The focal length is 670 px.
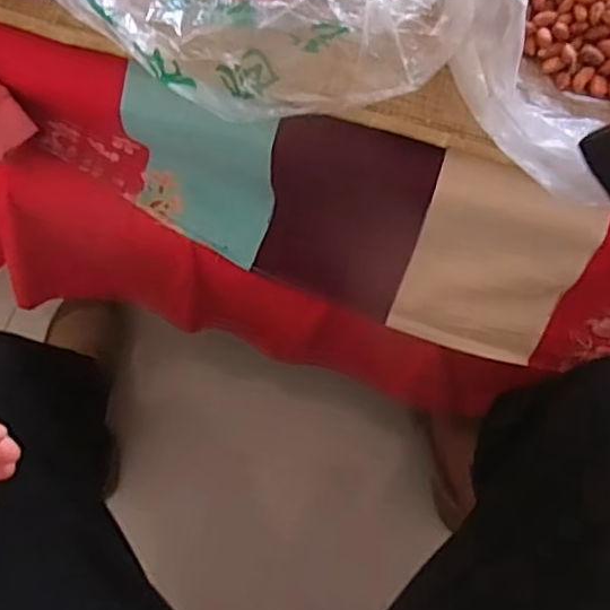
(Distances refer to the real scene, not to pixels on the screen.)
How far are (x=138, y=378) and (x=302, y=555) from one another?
39.0 cm

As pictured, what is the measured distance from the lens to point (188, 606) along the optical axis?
1.103 metres

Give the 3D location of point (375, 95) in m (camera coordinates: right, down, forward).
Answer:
(0.044, -0.129, 0.394)

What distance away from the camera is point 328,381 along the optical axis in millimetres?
1122

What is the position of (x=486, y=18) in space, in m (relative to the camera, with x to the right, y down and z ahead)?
(0.111, -0.175, 0.384)

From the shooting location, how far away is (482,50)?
1.252 feet

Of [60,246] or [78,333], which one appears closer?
[60,246]

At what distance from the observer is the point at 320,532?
44.62 inches

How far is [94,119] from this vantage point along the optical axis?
0.516 m

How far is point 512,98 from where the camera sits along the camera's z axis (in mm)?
374

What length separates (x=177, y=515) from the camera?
43.17 inches

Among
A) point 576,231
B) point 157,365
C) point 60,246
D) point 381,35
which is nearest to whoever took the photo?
point 381,35

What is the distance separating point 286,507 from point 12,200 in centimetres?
73.2

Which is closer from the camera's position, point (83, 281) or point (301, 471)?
point (83, 281)

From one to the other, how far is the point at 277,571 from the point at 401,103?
0.911 metres

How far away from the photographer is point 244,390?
110.9 centimetres

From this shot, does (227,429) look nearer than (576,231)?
No

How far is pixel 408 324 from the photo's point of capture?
507 millimetres

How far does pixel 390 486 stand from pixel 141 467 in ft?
1.294

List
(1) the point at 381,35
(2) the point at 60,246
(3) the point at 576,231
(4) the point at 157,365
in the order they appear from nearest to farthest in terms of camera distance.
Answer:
1. (1) the point at 381,35
2. (3) the point at 576,231
3. (2) the point at 60,246
4. (4) the point at 157,365

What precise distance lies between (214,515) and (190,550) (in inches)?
2.35

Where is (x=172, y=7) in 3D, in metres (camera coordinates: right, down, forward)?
(-0.079, -0.177, 0.378)

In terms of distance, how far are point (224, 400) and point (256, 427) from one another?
71mm
